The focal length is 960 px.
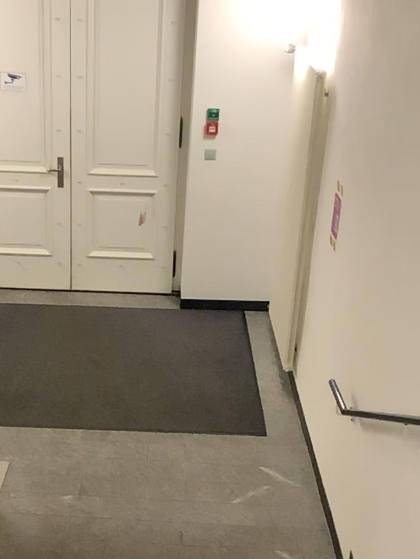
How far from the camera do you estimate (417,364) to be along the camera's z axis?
3.52 metres

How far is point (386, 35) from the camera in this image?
4.33 m

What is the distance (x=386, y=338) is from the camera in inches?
158

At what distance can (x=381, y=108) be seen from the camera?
4.36 m

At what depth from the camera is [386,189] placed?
4.24 metres

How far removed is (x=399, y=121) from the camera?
4.08m

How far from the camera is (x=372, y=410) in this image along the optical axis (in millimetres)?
4041
